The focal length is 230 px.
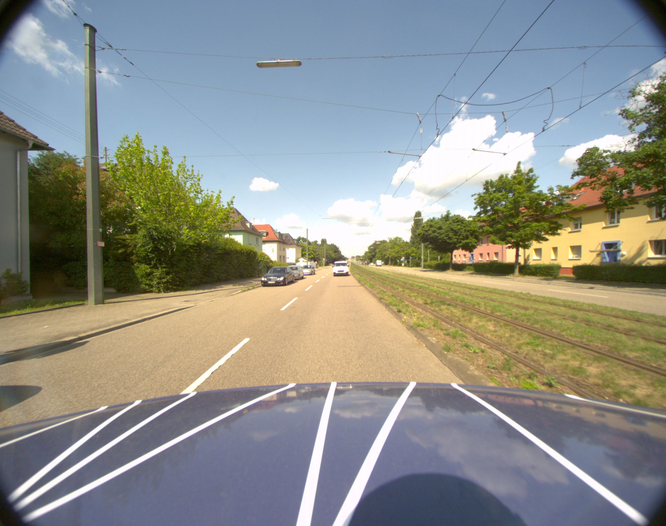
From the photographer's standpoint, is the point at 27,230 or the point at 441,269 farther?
the point at 441,269

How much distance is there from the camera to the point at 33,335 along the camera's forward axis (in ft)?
18.9

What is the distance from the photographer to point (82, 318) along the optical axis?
296 inches

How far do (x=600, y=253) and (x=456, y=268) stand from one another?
2027 cm

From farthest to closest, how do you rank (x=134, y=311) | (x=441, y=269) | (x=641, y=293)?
(x=441, y=269) > (x=641, y=293) > (x=134, y=311)

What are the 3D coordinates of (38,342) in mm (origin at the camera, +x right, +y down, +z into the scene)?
(-6620, 1729, 5242)

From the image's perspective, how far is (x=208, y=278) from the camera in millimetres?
17566

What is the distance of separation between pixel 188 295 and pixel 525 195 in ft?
98.1

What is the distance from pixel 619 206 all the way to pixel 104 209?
28104 millimetres

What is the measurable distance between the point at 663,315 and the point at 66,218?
931 inches

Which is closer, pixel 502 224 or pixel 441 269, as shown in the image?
pixel 502 224

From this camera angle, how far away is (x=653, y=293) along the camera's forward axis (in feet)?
42.1

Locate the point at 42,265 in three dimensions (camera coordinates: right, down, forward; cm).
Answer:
(-1603, 0, 1285)

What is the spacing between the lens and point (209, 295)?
13145mm

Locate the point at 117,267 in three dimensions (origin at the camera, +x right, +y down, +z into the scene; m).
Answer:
(-11.72, 0.10, 12.63)

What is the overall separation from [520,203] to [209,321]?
88.4ft

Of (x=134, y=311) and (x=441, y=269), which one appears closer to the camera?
(x=134, y=311)

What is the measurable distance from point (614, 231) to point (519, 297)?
65.1 ft

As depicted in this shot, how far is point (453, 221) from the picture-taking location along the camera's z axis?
1426 inches

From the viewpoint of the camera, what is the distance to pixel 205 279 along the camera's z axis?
55.1 ft

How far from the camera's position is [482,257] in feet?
147

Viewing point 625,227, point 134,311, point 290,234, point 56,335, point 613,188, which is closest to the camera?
point 56,335

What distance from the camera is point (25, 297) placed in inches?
390
